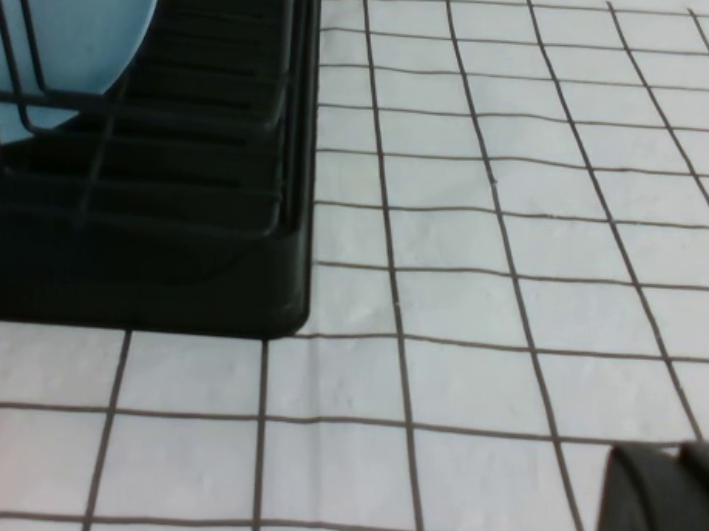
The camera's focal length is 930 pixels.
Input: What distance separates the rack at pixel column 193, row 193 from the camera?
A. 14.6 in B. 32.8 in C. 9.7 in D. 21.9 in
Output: A
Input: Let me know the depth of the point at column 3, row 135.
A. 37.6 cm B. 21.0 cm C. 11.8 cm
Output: A
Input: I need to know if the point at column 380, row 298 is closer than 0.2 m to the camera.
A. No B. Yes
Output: A
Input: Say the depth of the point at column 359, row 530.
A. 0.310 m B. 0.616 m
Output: A
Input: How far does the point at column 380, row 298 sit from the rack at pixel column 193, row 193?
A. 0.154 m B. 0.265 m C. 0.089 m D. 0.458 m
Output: C
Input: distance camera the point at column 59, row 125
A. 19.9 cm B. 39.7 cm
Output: B
